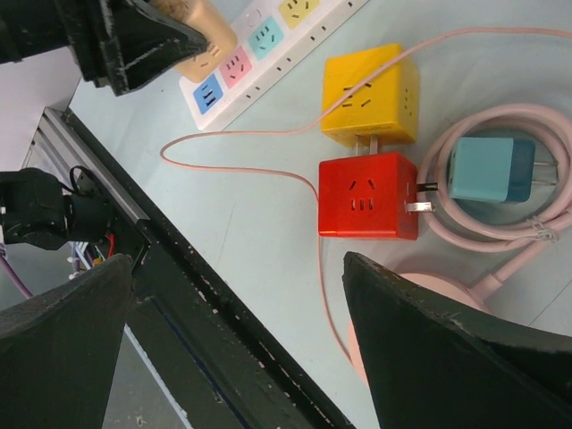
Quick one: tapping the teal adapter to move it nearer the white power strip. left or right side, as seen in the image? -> Right.
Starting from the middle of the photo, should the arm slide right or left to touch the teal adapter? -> Right.
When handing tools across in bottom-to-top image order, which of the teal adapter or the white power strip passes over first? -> The teal adapter.
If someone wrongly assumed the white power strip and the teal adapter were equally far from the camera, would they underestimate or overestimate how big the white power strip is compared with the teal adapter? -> Underestimate.
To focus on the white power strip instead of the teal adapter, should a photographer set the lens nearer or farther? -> Farther.
